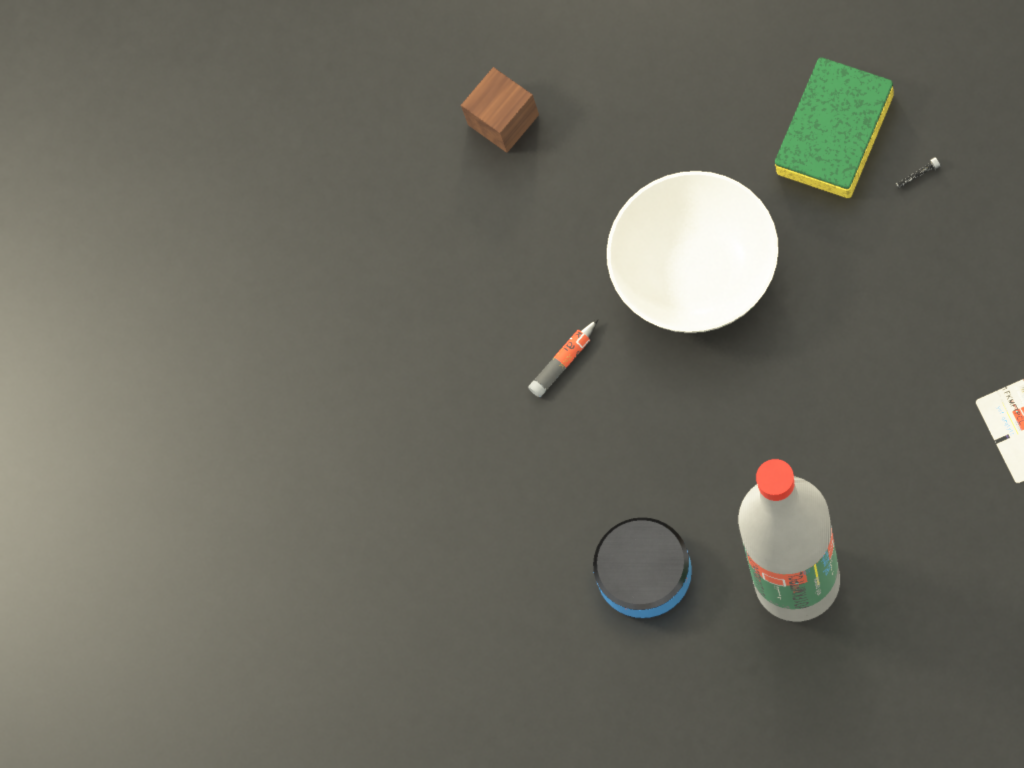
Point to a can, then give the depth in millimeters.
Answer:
(642,567), 3183 millimeters

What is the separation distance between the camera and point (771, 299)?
3.29m

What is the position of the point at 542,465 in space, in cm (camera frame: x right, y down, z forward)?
(2.8, 7.4, 326.4)

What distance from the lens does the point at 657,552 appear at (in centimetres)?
318.6

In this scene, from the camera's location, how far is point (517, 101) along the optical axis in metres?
3.33

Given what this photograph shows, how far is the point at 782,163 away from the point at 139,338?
0.62 m

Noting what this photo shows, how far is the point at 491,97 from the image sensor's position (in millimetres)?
3337

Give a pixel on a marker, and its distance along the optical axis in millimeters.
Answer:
(562, 360), 3279 millimeters

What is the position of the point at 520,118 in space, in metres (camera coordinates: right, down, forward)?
(0.008, -0.246, 3.344)

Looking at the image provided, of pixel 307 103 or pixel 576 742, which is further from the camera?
pixel 307 103

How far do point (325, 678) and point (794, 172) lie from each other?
2.060 ft

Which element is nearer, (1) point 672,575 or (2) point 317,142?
(1) point 672,575

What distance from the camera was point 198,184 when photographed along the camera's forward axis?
3.40m

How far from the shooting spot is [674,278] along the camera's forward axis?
3301 millimetres

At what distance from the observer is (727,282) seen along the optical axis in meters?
3.29

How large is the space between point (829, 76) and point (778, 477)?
0.55 metres

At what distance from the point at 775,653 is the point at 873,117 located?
19.91 inches

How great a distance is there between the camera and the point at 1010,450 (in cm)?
320.9
